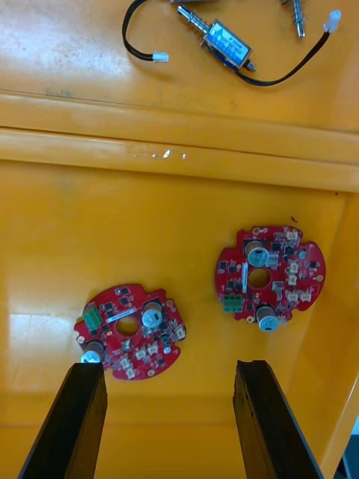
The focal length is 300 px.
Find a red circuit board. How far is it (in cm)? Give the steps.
Pixel: (146, 353)
Endpoints: (103, 356), (169, 299)
Size in pixels = sqrt((169 - 103)^2 + (356 - 299)^2) = 87 px
Physical size ≈ 7.8 cm
Depth = focal length * physical size / size in pixels = 300 * 7.8 / 87 = 26.9 cm
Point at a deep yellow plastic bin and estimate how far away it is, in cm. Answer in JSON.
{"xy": [95, 165], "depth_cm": 15.1}
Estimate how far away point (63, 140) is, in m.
0.14
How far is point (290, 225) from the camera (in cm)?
24.1
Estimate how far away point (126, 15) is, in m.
0.18
